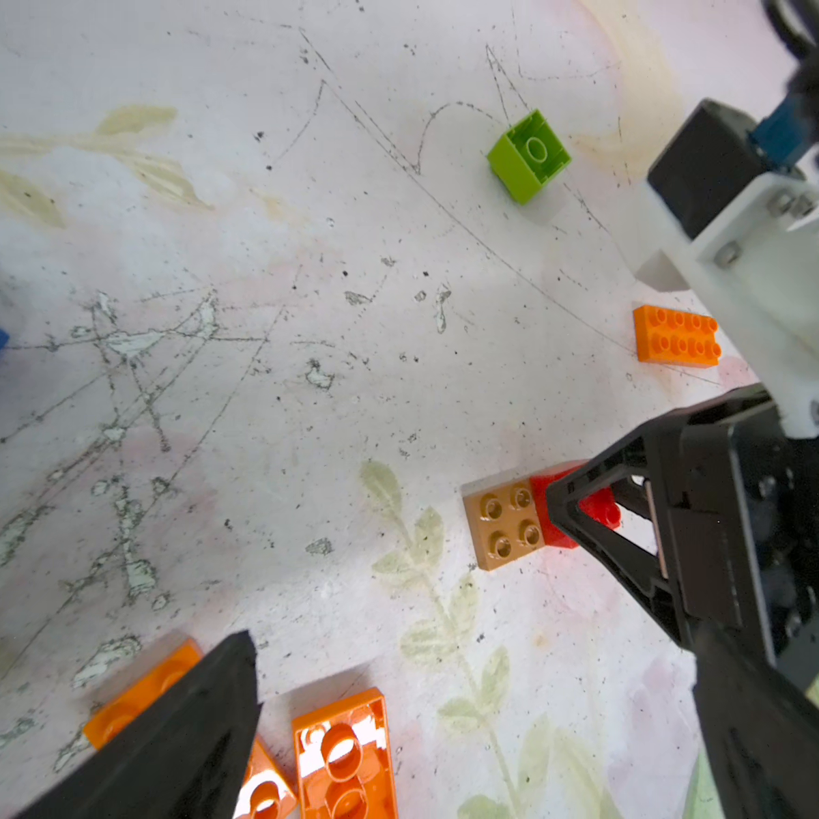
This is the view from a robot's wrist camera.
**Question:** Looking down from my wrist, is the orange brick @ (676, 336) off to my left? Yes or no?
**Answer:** No

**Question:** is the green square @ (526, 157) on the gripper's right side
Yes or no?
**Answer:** Yes

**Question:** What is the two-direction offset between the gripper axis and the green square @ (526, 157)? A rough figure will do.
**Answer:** 1 inch to the right, then 3 inches up

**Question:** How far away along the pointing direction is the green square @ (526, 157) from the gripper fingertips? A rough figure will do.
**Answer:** 8 inches

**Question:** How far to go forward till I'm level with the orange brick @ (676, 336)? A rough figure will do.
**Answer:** 8 inches

